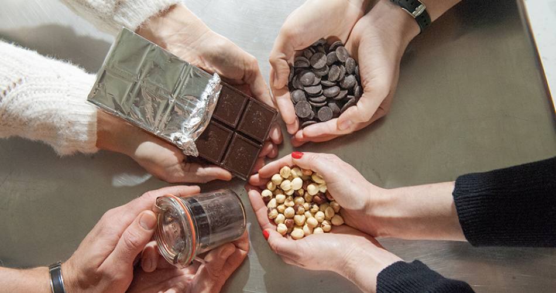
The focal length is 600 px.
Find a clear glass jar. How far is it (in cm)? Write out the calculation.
Location: (197, 224)
Opposite edges: (155, 239), (243, 207)
Size in the image = sqrt((243 - 155)^2 + (239 - 207)^2) = 94 px
True size: about 9.0 cm
Depth = focal length * true size / size in the image = 600 * 9.0 / 94 = 57.4 cm
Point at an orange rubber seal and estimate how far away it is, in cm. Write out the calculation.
Location: (190, 224)
Opposite edges: (179, 197), (192, 260)
Size in the image = sqrt((192 - 179)^2 + (260 - 197)^2) = 64 px
True size: about 5.8 cm
Depth = focal length * true size / size in the image = 600 * 5.8 / 64 = 54.4 cm
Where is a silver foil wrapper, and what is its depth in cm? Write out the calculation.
Location: (156, 90)
Opposite edges: (105, 61), (208, 122)
Size in the image = sqrt((208 - 105)^2 + (122 - 61)^2) = 120 px
True size: about 12.1 cm
Depth = focal length * true size / size in the image = 600 * 12.1 / 120 = 60.5 cm
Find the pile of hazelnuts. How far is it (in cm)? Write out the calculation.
Location: (300, 203)
Opposite edges: (270, 180), (339, 225)
Size in the image = sqrt((339 - 270)^2 + (225 - 180)^2) = 82 px
True size: about 8.8 cm
Depth = focal length * true size / size in the image = 600 * 8.8 / 82 = 64.4 cm
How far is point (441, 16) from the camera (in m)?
0.678
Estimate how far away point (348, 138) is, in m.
0.671
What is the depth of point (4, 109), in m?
0.599
